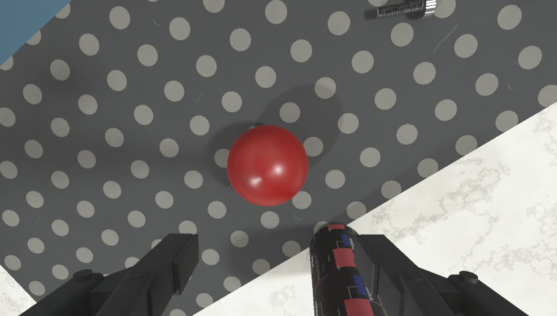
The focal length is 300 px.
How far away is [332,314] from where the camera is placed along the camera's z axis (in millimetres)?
182

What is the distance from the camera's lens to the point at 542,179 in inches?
10.62

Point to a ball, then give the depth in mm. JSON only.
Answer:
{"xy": [267, 165], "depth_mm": 213}

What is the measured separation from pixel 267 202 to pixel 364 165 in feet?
0.34

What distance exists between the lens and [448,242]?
0.950ft

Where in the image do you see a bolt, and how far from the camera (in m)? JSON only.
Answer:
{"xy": [407, 7], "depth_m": 0.232}

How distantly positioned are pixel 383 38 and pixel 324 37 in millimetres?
49

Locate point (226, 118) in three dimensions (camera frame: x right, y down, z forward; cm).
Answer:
(-4.8, -3.6, 27.4)

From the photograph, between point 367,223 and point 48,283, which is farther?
point 48,283

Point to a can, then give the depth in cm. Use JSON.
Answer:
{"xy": [339, 276], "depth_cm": 21.1}

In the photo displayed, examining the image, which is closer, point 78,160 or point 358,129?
point 358,129

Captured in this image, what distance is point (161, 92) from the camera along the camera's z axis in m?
0.27

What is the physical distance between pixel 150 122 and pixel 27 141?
0.13 metres

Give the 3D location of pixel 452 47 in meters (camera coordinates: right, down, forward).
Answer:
(0.145, -0.091, 0.248)

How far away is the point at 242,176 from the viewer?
219mm

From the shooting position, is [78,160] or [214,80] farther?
[78,160]

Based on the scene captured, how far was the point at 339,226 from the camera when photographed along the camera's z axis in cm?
28.1

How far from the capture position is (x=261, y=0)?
0.25m

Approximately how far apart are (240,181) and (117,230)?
17.1 centimetres

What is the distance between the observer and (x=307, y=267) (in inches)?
12.02
